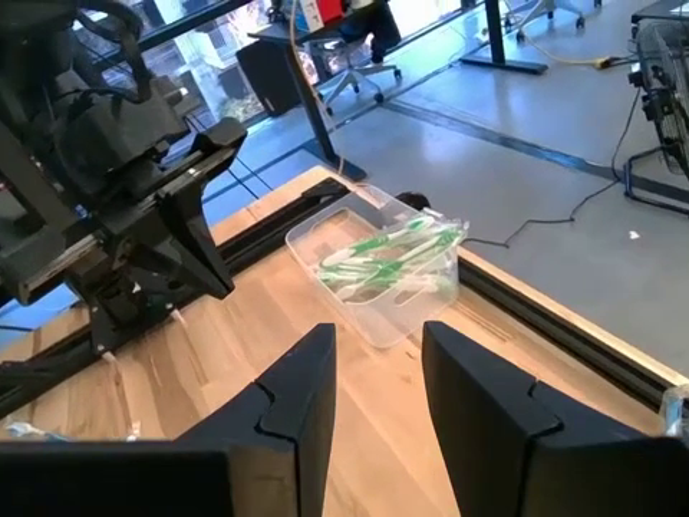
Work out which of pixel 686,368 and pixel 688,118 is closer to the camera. pixel 686,368
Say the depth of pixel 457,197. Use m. 2.18
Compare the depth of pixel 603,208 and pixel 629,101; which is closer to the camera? pixel 603,208
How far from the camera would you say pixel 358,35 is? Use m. 3.12
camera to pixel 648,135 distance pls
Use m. 2.04
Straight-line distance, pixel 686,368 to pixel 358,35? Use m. 2.74
